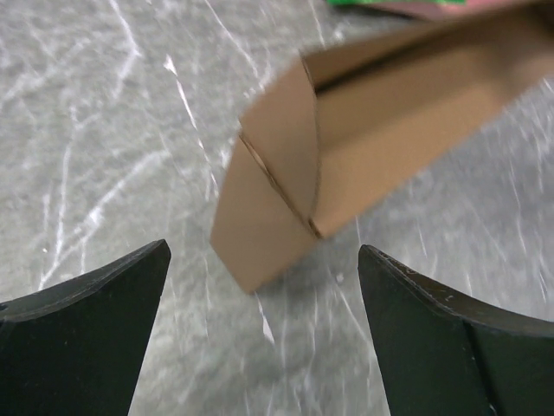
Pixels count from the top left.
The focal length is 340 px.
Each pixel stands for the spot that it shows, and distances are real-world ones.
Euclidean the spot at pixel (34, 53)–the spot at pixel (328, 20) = 35.9 cm
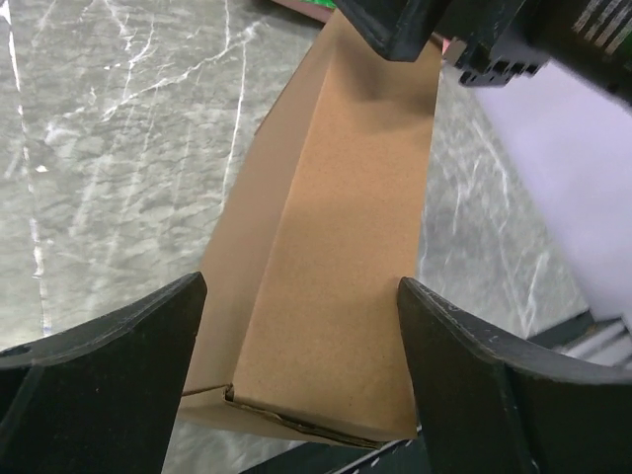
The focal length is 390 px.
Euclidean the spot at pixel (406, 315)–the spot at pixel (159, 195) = 25.9 cm
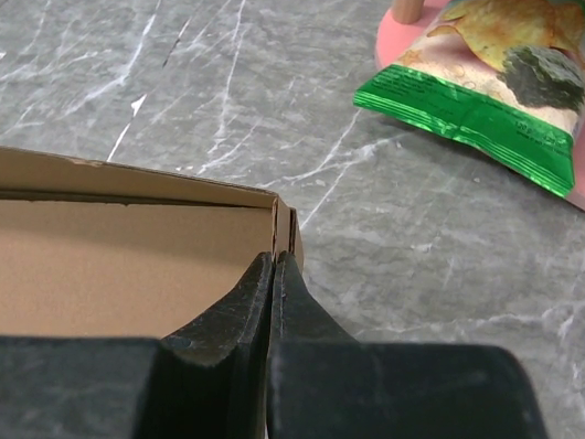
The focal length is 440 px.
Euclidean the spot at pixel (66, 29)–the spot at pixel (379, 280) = 43.6 cm
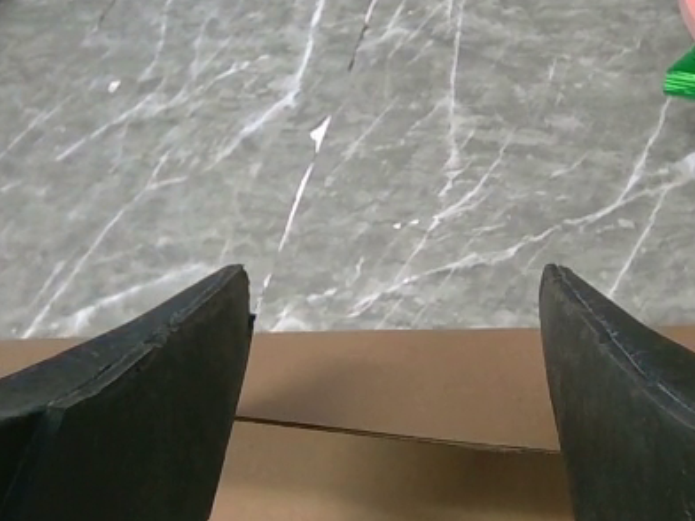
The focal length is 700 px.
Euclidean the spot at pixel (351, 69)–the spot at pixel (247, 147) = 8.9 cm
